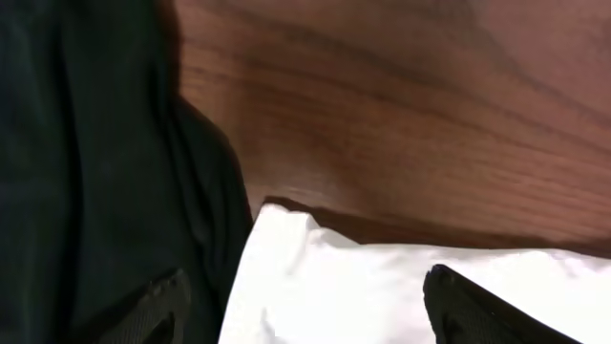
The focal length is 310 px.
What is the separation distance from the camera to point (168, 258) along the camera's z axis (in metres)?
0.161

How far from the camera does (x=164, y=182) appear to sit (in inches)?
6.18

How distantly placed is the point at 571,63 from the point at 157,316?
20.9 cm

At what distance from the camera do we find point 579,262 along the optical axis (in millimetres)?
160

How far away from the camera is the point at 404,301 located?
0.168 meters

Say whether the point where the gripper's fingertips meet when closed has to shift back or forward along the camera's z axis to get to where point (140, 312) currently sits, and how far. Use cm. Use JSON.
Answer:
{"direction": "back", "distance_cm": 2.6}

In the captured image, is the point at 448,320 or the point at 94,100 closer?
the point at 448,320

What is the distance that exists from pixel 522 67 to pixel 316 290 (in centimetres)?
15.8

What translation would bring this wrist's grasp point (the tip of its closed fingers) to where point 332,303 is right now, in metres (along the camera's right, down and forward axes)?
(0.015, 0.037, 0.073)

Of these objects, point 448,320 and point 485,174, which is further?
point 485,174

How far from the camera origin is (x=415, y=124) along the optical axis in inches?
6.29

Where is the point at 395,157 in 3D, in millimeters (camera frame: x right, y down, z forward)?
(46, -8, 161)

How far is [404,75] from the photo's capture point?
158mm

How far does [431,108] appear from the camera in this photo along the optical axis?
15.9 cm

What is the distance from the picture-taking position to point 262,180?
164 mm

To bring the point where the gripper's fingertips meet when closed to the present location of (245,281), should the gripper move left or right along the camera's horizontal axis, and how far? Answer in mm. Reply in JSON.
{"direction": "left", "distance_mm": 30}

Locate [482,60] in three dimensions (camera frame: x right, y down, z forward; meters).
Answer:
(0.089, -0.057, 0.156)

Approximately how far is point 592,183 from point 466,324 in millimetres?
147

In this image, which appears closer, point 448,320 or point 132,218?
point 448,320

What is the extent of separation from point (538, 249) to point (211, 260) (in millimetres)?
172

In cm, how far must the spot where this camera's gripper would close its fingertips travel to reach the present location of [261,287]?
6.9

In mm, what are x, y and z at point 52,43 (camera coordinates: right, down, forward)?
(-121, -62, 146)

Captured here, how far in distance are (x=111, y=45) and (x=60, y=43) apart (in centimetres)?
2.3

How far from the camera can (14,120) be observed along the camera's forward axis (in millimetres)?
146

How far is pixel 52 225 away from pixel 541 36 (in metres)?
0.262
